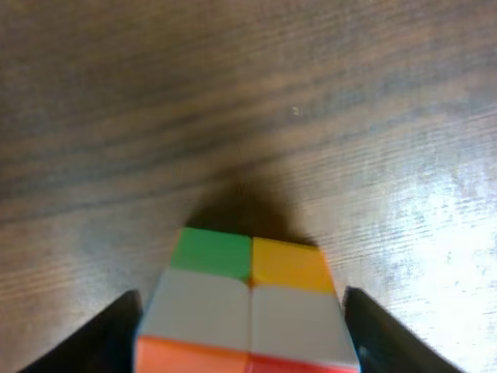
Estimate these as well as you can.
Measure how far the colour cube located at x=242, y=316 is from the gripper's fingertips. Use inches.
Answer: approx. 0.7 in
